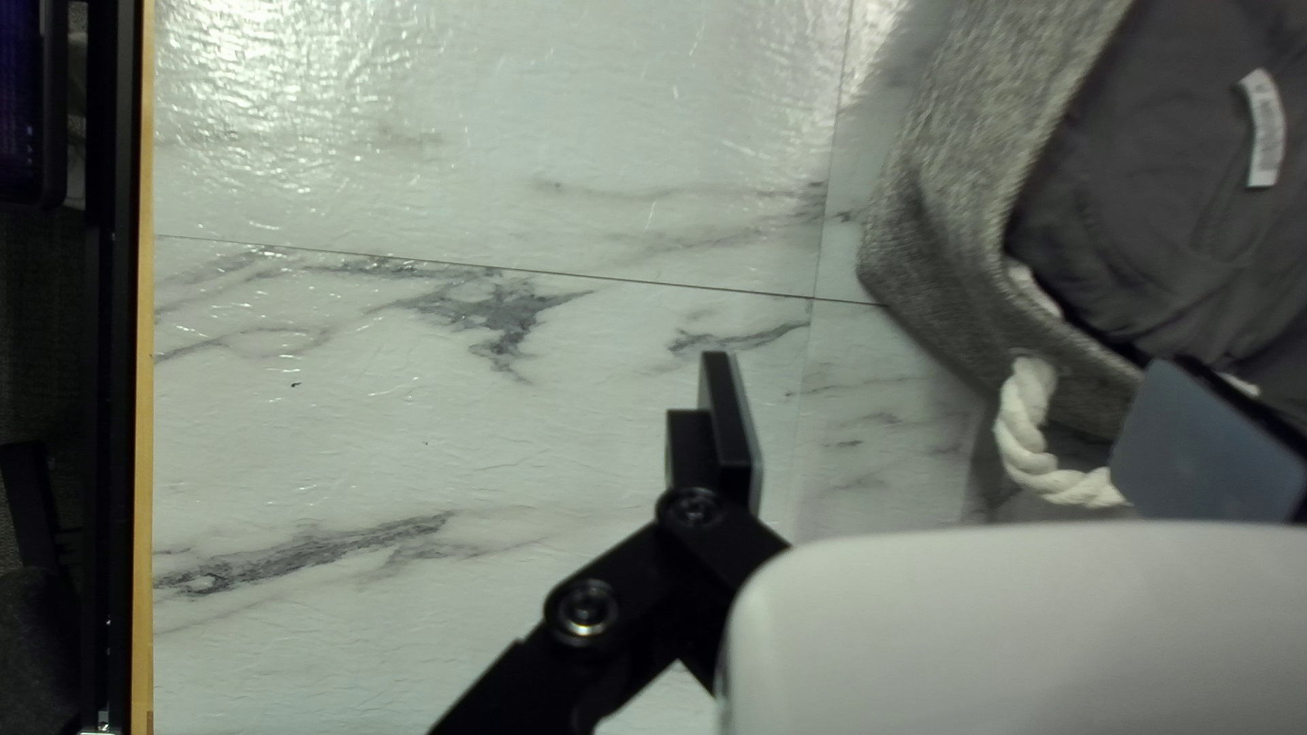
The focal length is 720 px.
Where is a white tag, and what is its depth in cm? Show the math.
Position in the image: (1259, 85)
Endpoints: (1259, 68), (1269, 186)
Size in the image = √((1269 - 1259)² + (186 - 68)²) = 118 px
Actual size ≈ 5.6 cm
Distance from the camera = focal length · actual size / size in the image = 720 · 5.6 / 118 = 34.2 cm
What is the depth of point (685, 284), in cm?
34.7
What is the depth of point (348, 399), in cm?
33.7
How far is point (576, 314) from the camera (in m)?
0.343
